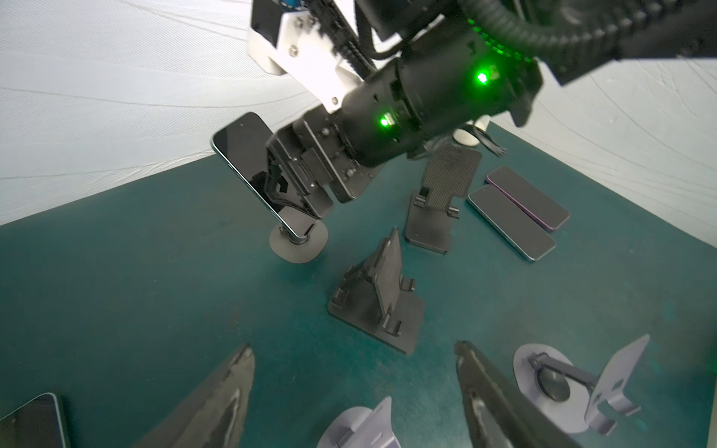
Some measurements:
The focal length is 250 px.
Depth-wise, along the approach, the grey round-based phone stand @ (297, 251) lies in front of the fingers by 0.245 metres.
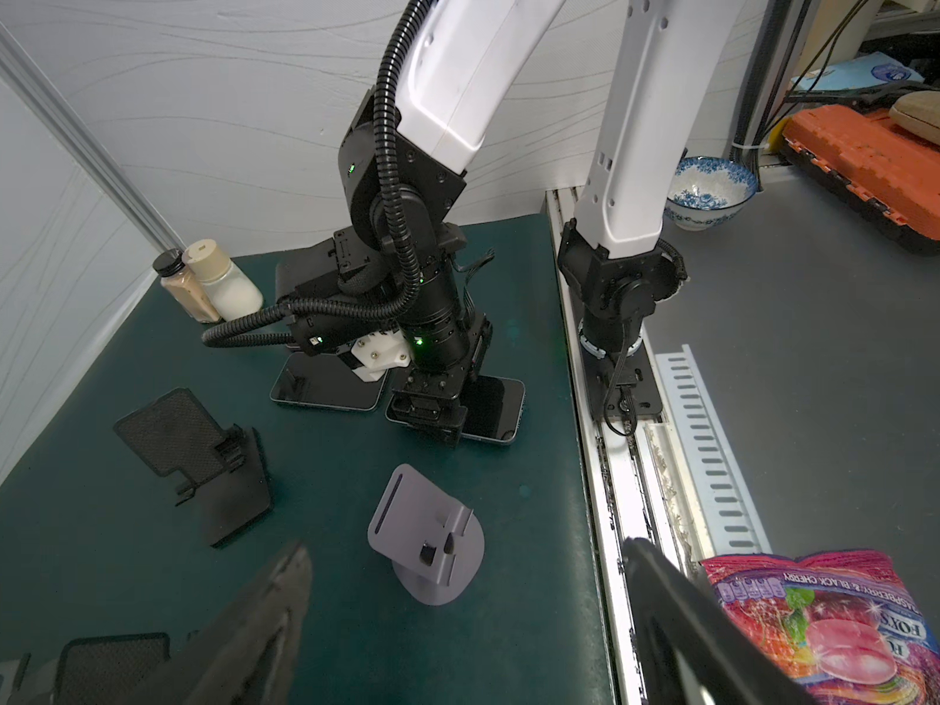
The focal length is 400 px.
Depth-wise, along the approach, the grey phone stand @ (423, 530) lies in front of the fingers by 0.148 metres.
